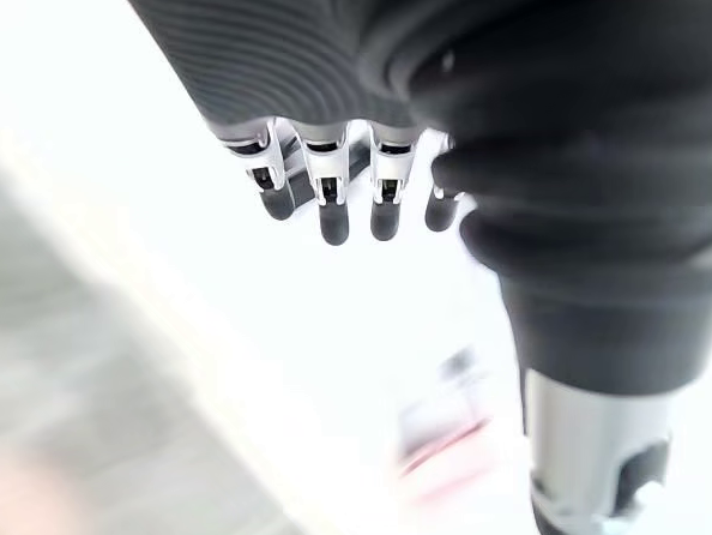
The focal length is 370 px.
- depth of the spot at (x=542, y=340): 64mm
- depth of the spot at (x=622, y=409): 62mm
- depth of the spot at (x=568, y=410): 67mm
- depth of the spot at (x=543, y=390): 69mm
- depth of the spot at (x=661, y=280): 49mm
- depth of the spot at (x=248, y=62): 70mm
